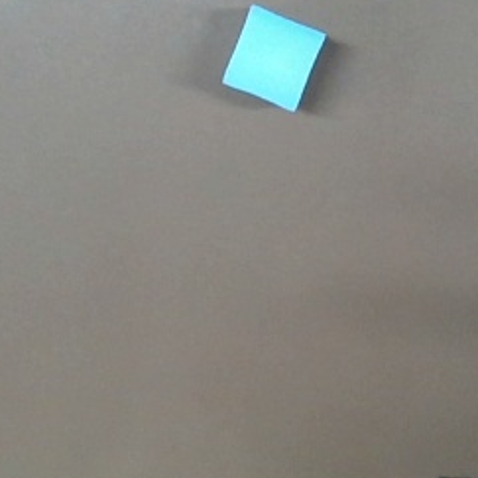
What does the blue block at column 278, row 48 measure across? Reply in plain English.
The blue block at column 278, row 48 is roughly 58 mm across.
